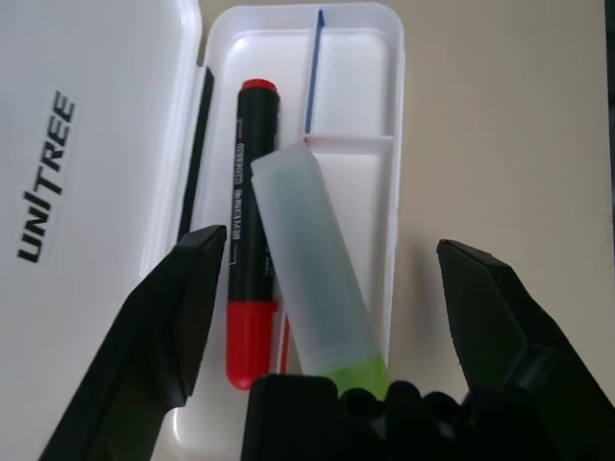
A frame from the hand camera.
How far from the lime-green highlighter @ 317,279 is the red marker @ 252,221? roughly 3.5 cm
How far is the red marker @ 252,221 from where the picture was taken? roughly 14.6 cm
How far into the scene is the lime-green highlighter @ 317,279, counting from the camera? roughly 13.1 cm
Estimate the distance between the camera and the spot at pixel 425,345. roughly 14.0 cm
in the picture how much farther away the spot at pixel 433,154 is than the spot at pixel 365,403 roughly 9.1 cm
